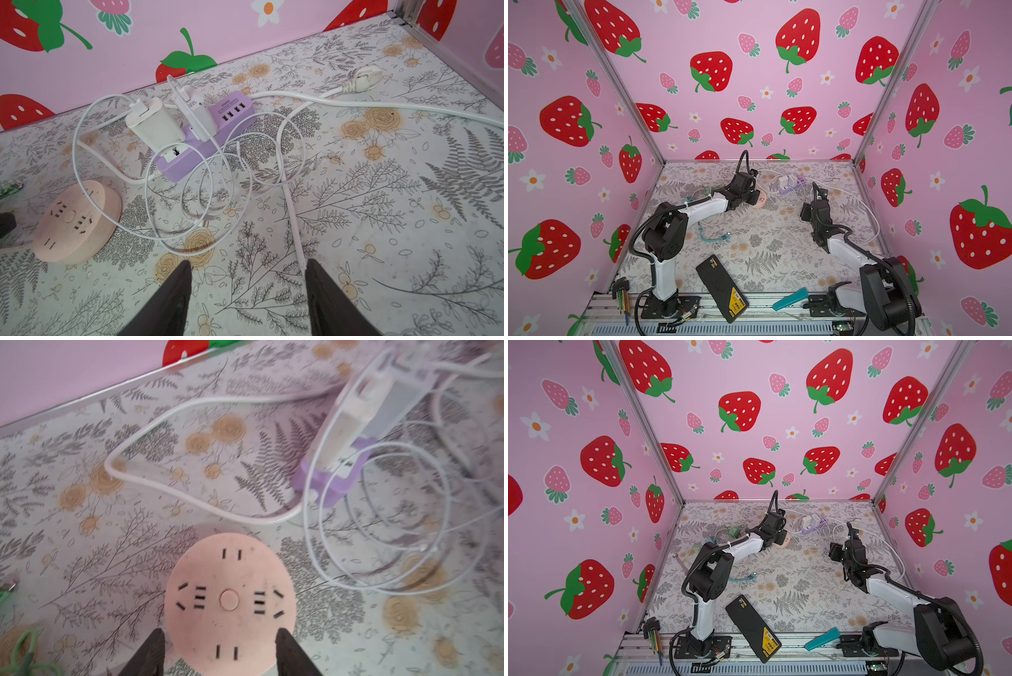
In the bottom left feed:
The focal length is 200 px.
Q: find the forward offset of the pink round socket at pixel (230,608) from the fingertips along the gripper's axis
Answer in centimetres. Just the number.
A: 4.1
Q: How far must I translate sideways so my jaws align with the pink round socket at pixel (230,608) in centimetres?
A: 0.7 right
